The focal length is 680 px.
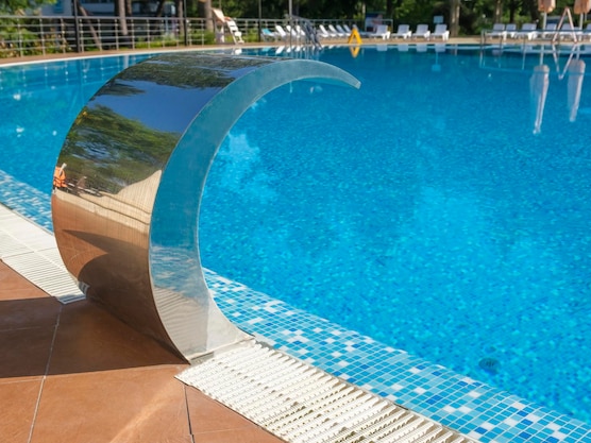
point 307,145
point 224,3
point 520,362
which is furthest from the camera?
point 224,3

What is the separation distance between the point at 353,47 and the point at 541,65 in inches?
436

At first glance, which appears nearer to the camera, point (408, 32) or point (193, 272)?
point (193, 272)

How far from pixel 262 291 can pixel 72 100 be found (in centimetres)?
923

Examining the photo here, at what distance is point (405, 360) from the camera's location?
332cm

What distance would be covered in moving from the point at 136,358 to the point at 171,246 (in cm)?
52

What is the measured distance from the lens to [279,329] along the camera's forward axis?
353 cm

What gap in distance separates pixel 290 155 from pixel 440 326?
4903 mm

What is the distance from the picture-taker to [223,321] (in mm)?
2951

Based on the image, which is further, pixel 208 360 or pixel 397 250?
pixel 397 250

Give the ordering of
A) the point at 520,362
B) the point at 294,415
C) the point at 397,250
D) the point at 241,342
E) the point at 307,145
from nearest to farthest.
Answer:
the point at 294,415, the point at 241,342, the point at 520,362, the point at 397,250, the point at 307,145

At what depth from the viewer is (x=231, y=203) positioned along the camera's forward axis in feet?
21.5

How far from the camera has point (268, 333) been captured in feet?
11.4

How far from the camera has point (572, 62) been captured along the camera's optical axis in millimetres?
20174

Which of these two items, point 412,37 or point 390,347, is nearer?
point 390,347

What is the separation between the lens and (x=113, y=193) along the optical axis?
256 cm

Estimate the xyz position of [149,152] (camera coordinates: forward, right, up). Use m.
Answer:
(2.47, -0.53, 0.25)

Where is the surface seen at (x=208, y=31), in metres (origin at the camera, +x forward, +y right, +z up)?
(28.14, -3.59, 7.88)

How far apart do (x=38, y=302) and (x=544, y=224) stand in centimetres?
424

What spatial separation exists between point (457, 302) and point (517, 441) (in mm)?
1847

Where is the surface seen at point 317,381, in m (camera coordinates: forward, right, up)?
(2.71, 0.09, -0.64)

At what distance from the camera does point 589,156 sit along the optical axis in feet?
27.3

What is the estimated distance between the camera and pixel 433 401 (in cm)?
286
